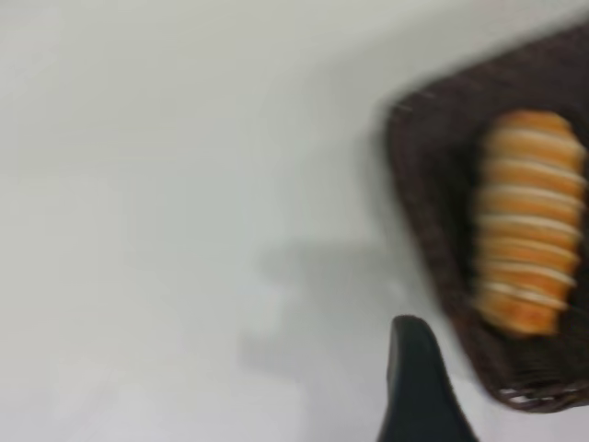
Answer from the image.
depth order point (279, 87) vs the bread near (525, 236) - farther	Point (279, 87).
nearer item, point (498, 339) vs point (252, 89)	Point (498, 339).
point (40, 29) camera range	467 millimetres.
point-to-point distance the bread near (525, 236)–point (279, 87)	216 millimetres.
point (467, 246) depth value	424 millimetres.
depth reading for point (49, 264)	453 millimetres.
